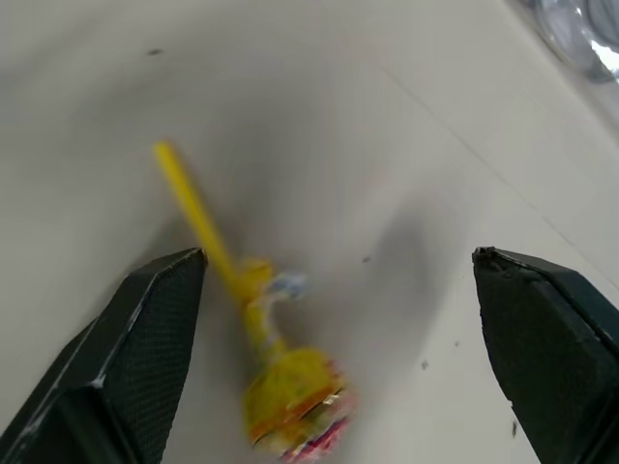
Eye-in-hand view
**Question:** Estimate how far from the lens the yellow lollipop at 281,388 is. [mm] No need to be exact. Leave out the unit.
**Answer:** 86

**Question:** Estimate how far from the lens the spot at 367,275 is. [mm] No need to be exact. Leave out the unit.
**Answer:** 114

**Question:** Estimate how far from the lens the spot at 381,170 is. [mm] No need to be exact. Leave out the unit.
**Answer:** 131

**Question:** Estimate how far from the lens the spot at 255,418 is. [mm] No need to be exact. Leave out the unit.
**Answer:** 85

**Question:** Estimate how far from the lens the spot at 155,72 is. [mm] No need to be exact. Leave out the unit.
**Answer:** 106

